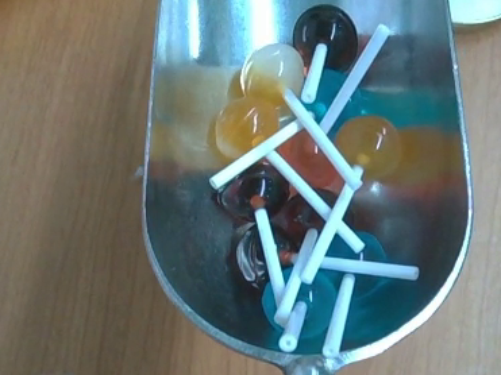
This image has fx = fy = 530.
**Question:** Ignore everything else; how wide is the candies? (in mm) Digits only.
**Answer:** 19

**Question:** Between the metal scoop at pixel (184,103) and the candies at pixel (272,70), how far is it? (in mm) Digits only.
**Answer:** 29

